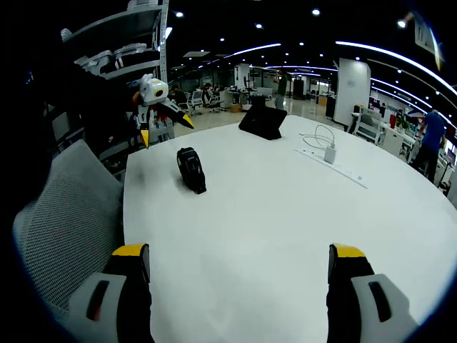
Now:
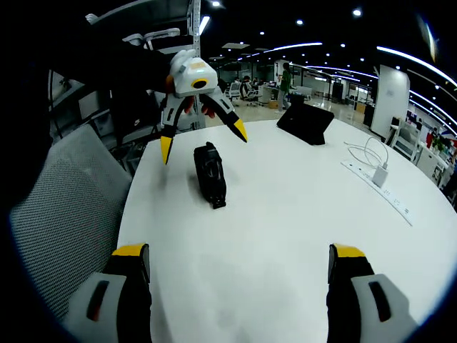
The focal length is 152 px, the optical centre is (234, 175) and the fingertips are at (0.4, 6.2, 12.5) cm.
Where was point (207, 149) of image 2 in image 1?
[187, 150]
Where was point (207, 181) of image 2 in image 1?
[190, 174]
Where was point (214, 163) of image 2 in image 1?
[194, 159]
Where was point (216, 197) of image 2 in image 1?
[198, 185]
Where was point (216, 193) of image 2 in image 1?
[197, 182]
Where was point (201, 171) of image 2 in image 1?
[184, 166]
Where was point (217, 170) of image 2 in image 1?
[197, 164]
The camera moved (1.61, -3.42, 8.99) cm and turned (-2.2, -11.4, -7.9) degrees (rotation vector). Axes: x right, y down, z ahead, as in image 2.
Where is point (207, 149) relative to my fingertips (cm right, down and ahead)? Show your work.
Same point in image 1: (187, 150)
Lens distortion: too large to triangulate
Depth by eye ≈ 25.9 cm
Right of the camera ≈ -4.8 cm
Down from the camera ≈ -4.5 cm
From the fingertips = (right, down, depth) - fingertips = (-4.8, -4.5, 25.9) - (0.4, 6.2, 12.5) = (-5.2, -10.7, 13.4) cm
Would the fingertips close on that exact spot? no
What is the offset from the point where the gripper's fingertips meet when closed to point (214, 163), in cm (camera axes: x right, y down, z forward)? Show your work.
Same point in image 1: (194, 159)
Lens distortion: too large to triangulate
Depth by eye ≈ 25.0 cm
Right of the camera = (x - centre x) * depth / focal length = (214 - 234) * 25.0 / 152 = -3.3 cm
Down from the camera = (y - centre y) * depth / focal length = (163 - 175) * 25.0 / 152 = -2.0 cm
From the fingertips = (right, down, depth) - fingertips = (-3.3, -2.0, 25.0) - (0.4, 6.2, 12.5) = (-3.7, -8.2, 12.5) cm
Would the fingertips close on that exact spot? no
